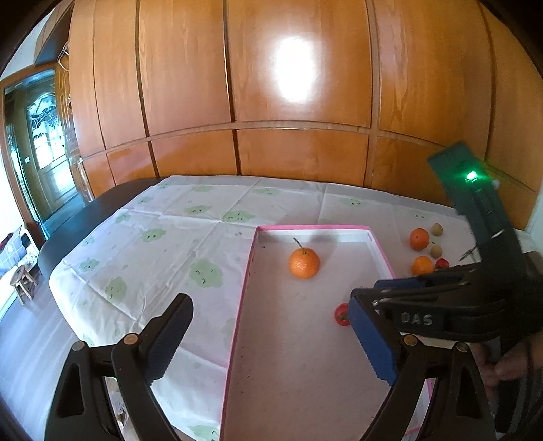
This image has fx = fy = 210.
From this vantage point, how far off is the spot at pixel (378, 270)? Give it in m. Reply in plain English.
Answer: Along the camera's viewing axis, the spot at pixel (378, 270) is 0.264m out.
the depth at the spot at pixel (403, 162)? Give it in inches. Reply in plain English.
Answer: The distance between the lens and the spot at pixel (403, 162) is 17.2in.
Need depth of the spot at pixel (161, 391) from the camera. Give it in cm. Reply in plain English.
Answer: From the viewpoint of this photo, the spot at pixel (161, 391) is 15.2cm away.
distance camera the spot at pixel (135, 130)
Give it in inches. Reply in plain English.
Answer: Seen from the camera, the spot at pixel (135, 130) lies at a depth of 24.2in.
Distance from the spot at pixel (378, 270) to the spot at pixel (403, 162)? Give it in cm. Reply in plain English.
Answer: The segment joining the spot at pixel (403, 162) and the spot at pixel (378, 270) has a length of 35.6cm.
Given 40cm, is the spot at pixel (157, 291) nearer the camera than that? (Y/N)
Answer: Y
